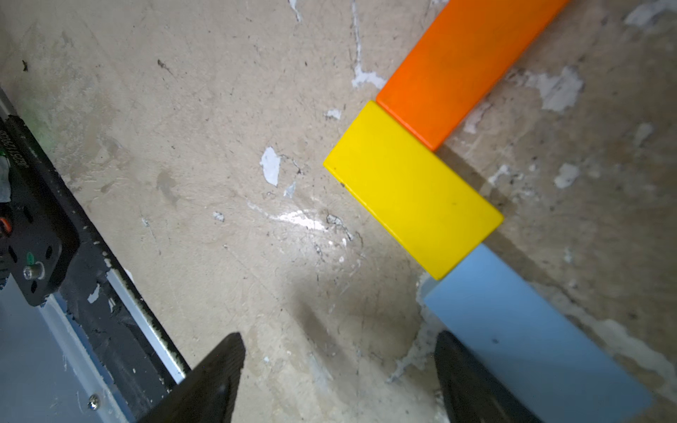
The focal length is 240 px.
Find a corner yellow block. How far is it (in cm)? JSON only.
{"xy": [435, 215], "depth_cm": 8.3}
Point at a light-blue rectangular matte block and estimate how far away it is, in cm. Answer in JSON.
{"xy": [565, 379], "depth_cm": 7.5}
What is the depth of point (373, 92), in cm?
10.2
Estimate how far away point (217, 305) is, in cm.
13.8
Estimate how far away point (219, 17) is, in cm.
12.6
